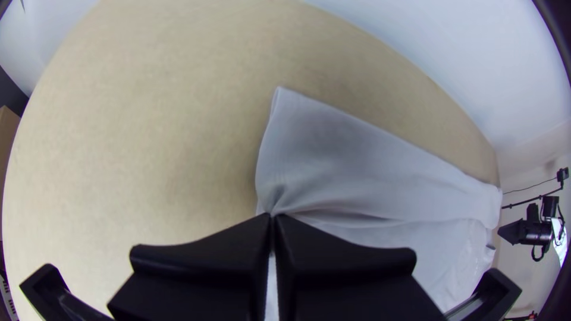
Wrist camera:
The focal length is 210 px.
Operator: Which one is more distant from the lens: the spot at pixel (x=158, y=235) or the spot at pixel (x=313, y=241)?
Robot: spot at pixel (x=158, y=235)
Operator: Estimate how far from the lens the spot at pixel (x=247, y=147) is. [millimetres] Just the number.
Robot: 152
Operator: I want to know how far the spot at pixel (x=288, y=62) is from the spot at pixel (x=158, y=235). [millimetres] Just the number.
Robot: 186
